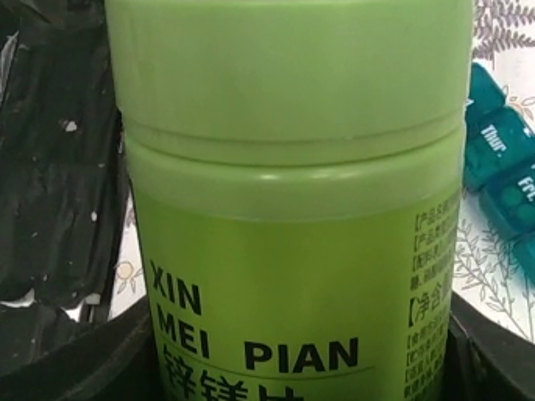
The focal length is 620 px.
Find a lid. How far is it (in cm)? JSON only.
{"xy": [284, 66], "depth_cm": 6.5}
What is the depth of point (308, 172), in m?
0.070
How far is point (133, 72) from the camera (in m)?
0.073
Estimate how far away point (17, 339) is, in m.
0.288
